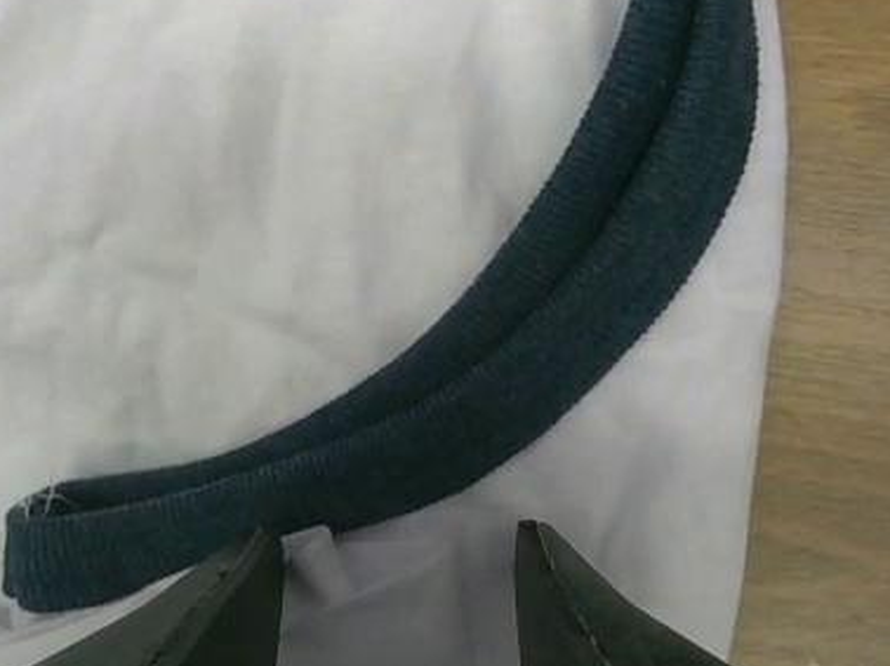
Check the distance from my fingertips to the strap at (625, 217). Reply in plain English.
Straight-line range from the fingertips to the strap at (625, 217): 61 mm.

